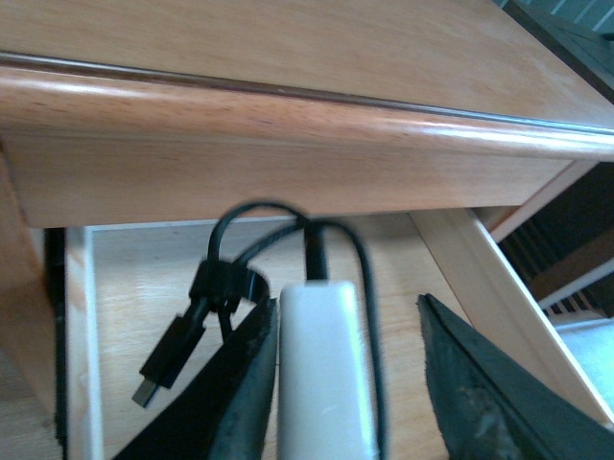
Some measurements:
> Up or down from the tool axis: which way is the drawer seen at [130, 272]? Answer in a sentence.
In the gripper frame, the vertical direction toward the drawer seen at [130, 272] is down.
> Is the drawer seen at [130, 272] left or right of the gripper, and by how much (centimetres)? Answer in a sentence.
In the left-right direction, the drawer seen at [130, 272] is displaced from the claw by 14.3 cm to the left.
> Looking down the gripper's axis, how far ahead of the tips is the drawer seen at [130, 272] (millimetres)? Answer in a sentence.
Only counting the approach direction, the drawer seen at [130, 272] is forward of the fingertip plane by 158 mm.
